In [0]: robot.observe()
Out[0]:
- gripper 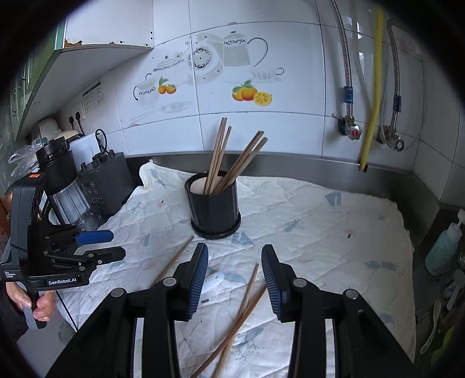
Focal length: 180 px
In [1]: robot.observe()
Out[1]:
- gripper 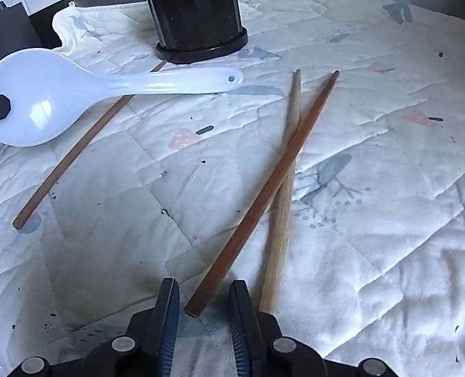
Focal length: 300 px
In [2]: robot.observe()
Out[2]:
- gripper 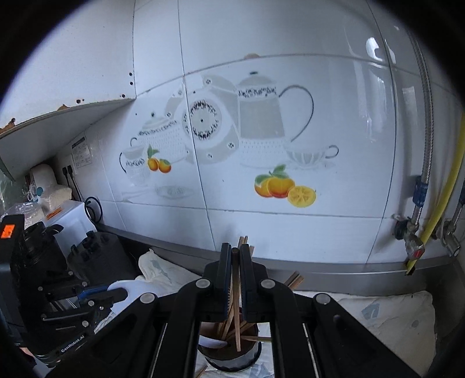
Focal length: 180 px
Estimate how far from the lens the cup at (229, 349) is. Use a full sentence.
The cup at (229, 349) sits 19.5 cm from the camera.

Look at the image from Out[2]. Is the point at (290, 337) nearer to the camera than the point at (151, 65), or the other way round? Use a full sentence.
Of the point at (151, 65) and the point at (290, 337), the one in front from the camera's view is the point at (290, 337).

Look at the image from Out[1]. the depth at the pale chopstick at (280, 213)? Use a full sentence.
The camera is separated from the pale chopstick at (280, 213) by 14.5 cm.

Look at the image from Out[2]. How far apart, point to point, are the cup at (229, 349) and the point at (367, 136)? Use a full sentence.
Measured in 3D, the distance from the cup at (229, 349) to the point at (367, 136) is 36.5 cm.

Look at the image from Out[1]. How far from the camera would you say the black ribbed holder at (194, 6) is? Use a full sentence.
Looking through the camera, the black ribbed holder at (194, 6) is about 26.5 cm away.

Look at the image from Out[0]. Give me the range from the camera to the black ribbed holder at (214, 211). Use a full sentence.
The black ribbed holder at (214, 211) lies at roughly 32.9 cm from the camera.

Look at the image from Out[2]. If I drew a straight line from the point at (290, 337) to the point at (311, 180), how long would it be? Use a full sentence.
Measured in 3D, the distance from the point at (290, 337) to the point at (311, 180) is 23.8 cm.

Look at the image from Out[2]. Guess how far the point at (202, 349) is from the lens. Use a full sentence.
Relative to the camera, the point at (202, 349) sits at a depth of 19.6 cm.

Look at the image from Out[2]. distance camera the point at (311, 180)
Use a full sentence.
Along the camera's viewing axis, the point at (311, 180) is 24.8 cm out.

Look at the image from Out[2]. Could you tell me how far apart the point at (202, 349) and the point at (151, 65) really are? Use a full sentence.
The distance from the point at (202, 349) to the point at (151, 65) is 48.8 cm.

